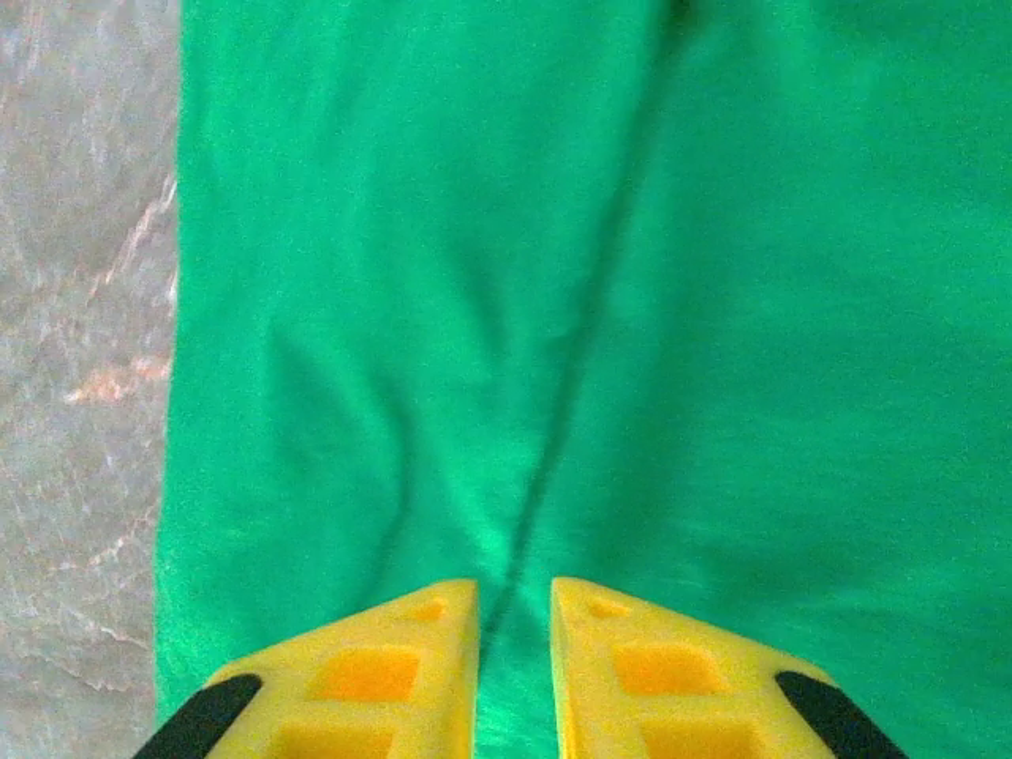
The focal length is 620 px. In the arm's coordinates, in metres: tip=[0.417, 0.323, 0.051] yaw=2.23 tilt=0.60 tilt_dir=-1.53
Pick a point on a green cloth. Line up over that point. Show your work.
Green cloth: at (617, 293)
Spot straight below the gripper: (581, 548)
Error right in the picture ~ 0.006 m
Error up in the picture ~ 0.047 m
Picture right, in the arm's axes = (cos(yaw), sin(yaw)) = (cos(2.23), sin(2.23)) = (-0.612, 0.790)
Picture up, in the arm's axes = (-sin(yaw), cos(yaw)) = (-0.790, -0.612)
Move = error right * picture right + error up * picture up = 0.006 * (-0.612, 0.790) + 0.047 * (-0.790, -0.612) = (-0.041, -0.024) m
New position = tip + move = (0.417, 0.323) + (-0.041, -0.024) = (0.376, 0.299) m
Distance to move = sqrt((-0.041)**2 + (-0.024)**2) = 0.048 m
Lined up already (within 0.02 m)? 0.048 >= 0.02, so no
